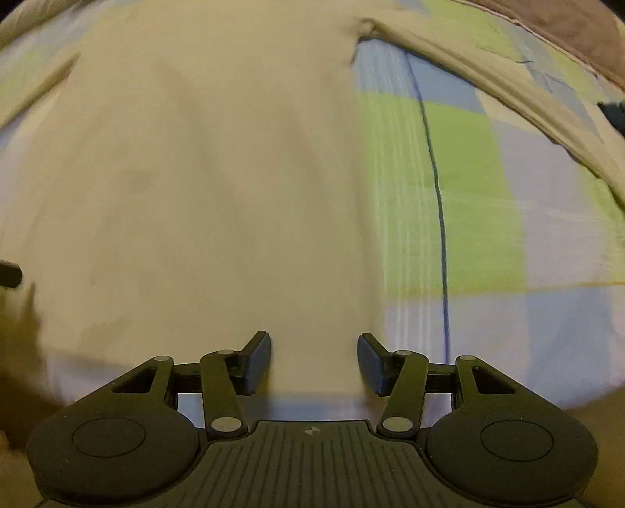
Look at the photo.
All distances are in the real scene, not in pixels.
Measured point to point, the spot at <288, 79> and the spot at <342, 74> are two inches apart.
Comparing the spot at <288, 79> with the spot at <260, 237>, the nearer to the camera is the spot at <260, 237>.
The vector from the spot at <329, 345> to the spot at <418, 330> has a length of two inches.
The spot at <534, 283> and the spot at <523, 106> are nine inches apart.
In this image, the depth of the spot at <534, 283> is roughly seven inches.
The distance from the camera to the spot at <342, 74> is nine inches.
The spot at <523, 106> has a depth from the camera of ten inches.
